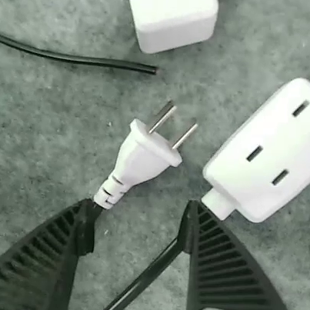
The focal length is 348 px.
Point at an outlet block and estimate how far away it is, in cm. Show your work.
Position in the image: (280, 153)
Endpoints: (242, 124), (303, 189)
Span in pixels = sqrt((303 - 242)^2 + (189 - 124)^2) = 89 px
Physical span ≈ 3.3 cm
Depth = focal length * physical span / span in pixels = 348 * 3.3 / 89 = 12.9 cm
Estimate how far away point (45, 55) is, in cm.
17.6
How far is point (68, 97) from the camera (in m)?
0.180
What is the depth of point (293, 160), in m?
0.132
